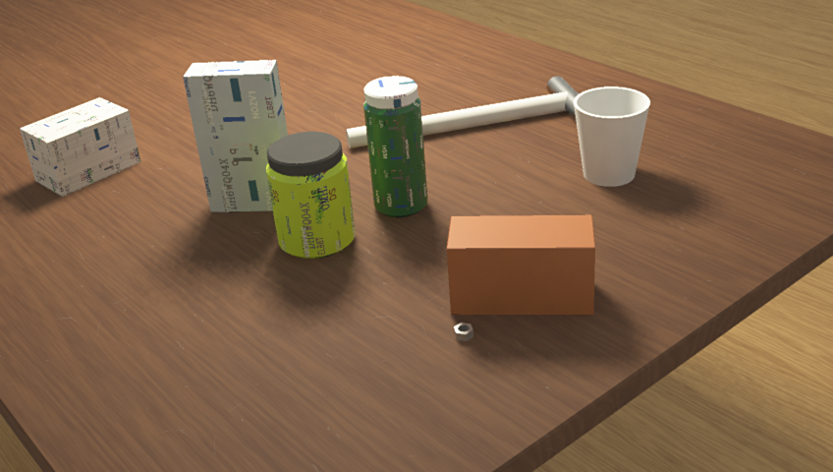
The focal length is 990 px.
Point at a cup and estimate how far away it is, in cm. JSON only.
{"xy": [610, 136], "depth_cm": 109.1}
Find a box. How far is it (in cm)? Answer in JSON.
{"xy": [81, 146], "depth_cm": 120.4}
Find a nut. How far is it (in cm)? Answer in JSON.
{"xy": [464, 331], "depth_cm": 92.0}
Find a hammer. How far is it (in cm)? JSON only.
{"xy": [490, 113], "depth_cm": 128.0}
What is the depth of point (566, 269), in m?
0.905
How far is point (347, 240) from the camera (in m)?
1.051
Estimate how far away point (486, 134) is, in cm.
127.3
